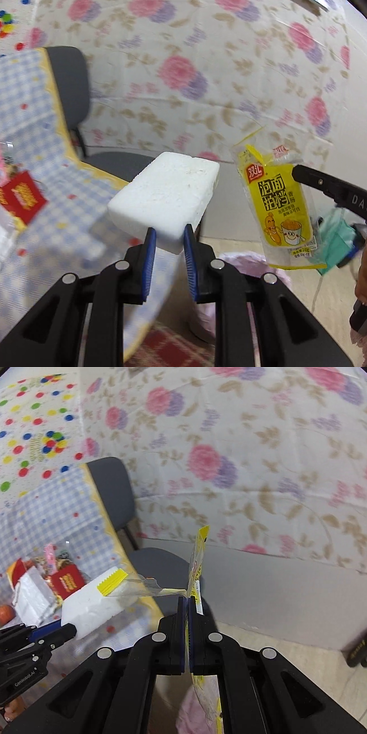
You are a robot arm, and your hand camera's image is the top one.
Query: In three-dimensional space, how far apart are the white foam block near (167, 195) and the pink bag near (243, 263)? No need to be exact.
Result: 0.43 m
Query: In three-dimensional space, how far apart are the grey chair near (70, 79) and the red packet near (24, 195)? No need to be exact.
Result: 0.33 m
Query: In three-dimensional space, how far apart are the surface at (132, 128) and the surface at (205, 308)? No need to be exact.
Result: 0.57 m
